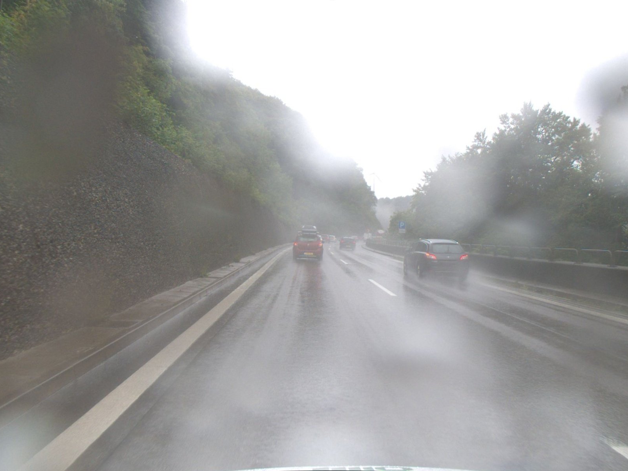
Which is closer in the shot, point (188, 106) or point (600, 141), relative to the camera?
point (600, 141)

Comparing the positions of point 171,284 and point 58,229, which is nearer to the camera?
point 58,229

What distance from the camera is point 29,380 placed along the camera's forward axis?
5892 millimetres

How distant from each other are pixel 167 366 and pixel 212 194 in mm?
20174

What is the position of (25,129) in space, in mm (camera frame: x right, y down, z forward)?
(-4021, -1414, 8931)

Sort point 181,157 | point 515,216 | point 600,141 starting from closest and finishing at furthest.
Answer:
point 181,157, point 600,141, point 515,216

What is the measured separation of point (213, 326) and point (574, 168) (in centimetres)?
5082

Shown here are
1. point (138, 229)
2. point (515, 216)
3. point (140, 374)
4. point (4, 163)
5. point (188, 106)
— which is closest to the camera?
point (140, 374)

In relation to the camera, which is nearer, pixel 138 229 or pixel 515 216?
pixel 138 229

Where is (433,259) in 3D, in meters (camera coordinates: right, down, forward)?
(4.06, 0.77, 21.37)

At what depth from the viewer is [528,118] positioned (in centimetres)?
6409

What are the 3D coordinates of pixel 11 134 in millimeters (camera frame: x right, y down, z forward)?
(-3870, -1237, 8206)

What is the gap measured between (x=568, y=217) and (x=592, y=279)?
30.3 meters

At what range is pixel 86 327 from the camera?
890cm

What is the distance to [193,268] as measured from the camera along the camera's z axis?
1808cm

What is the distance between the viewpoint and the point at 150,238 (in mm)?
14084

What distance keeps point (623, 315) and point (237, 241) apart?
2149 cm

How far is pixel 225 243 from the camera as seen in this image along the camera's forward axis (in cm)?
2688

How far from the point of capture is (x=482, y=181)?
63.9 meters

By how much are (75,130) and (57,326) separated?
4.45 meters

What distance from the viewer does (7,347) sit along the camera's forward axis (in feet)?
22.1

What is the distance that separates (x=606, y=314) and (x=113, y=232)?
9.91 metres

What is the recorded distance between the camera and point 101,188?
11.6m
